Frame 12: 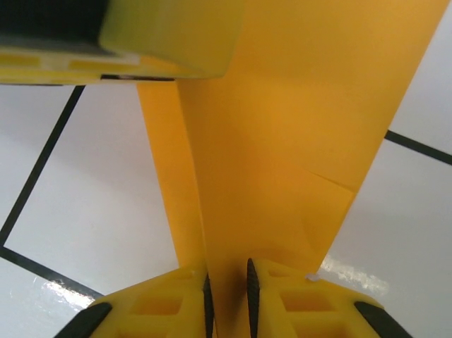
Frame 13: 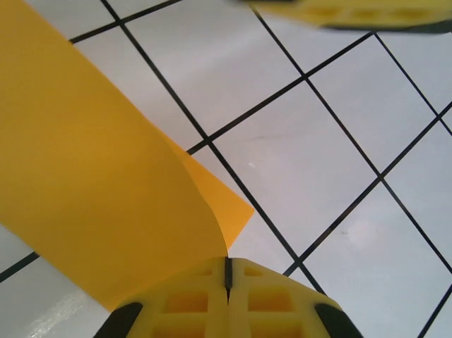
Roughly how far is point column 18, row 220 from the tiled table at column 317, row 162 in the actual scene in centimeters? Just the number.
19.0

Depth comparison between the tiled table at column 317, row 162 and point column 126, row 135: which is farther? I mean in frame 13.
tiled table at column 317, row 162

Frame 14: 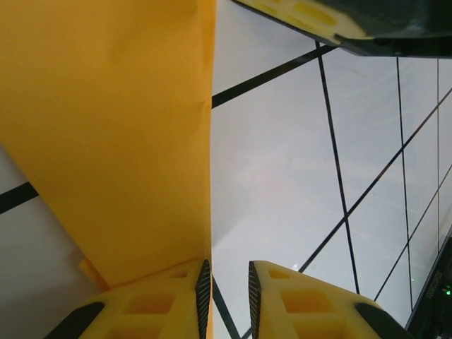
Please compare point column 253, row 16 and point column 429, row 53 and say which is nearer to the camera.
point column 429, row 53

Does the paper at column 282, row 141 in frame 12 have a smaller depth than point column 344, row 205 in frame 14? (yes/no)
yes

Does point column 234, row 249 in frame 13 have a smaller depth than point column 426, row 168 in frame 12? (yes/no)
no

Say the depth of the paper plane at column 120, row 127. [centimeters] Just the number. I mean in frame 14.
7.6

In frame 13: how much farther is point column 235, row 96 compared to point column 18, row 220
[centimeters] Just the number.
5.8

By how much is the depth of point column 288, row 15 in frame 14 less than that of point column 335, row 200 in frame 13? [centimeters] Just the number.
12.4

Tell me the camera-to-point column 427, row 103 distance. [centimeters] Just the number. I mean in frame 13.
25.7

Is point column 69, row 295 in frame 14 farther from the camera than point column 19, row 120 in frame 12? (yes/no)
no

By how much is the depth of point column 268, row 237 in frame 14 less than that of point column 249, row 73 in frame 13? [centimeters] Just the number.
8.0

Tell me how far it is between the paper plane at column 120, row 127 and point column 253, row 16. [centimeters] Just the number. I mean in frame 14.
6.9

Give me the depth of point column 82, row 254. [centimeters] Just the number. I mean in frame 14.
7.6

